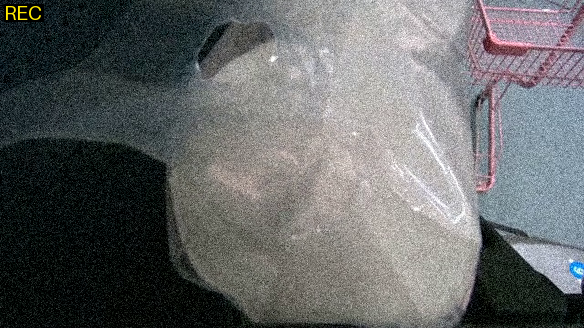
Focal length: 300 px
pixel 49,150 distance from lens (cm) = 28.2
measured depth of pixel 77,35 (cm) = 29.4
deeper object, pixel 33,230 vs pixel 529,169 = pixel 529,169
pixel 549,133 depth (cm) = 126.3
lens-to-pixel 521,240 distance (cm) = 89.7
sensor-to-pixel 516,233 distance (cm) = 101.8
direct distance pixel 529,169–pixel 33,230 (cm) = 149.8
